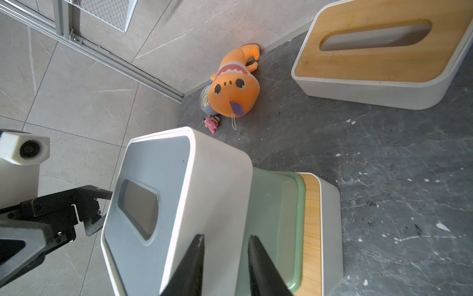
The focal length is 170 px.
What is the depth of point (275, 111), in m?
0.375
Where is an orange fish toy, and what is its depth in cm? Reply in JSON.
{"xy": [233, 87], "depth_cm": 36.3}
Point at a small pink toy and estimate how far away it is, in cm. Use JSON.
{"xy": [211, 123], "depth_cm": 49.5}
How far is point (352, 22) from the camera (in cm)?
24.2
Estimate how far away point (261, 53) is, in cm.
45.8
